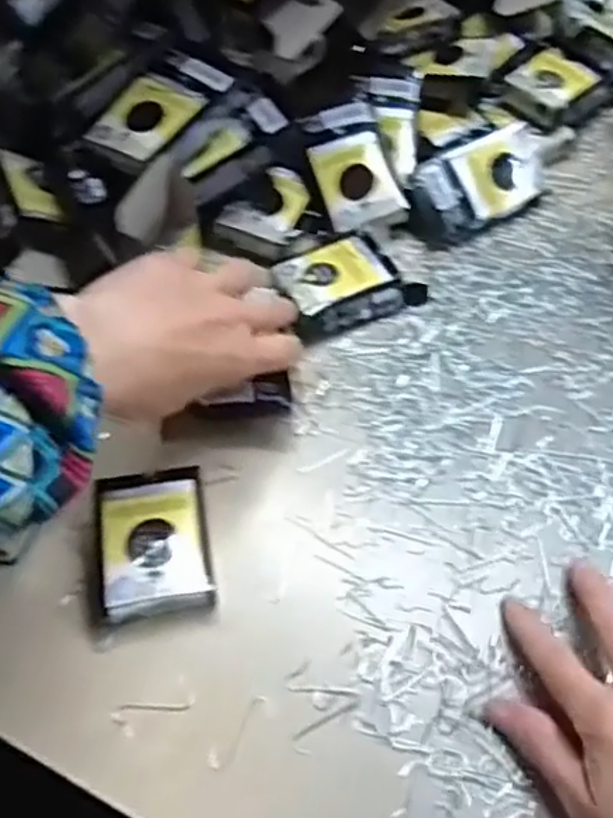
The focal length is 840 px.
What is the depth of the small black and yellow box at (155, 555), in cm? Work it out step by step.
Endpoints: (155, 472), (155, 616)
Real span ≈ 7.3 cm
Span in pixels = 616 − 472 = 144 px
Depth = focal length × real span ÷ span in pixels = 840 × 7.3 ÷ 144 = 42.6 cm
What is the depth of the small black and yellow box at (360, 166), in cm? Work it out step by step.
Endpoints: (327, 108), (376, 229)
Real span ≈ 8.9 cm
Span in pixels = √((376 − 327)² + (229 − 108)²) = 131 px
Depth = focal length × real span ÷ span in pixels = 840 × 8.9 ÷ 131 = 57.1 cm
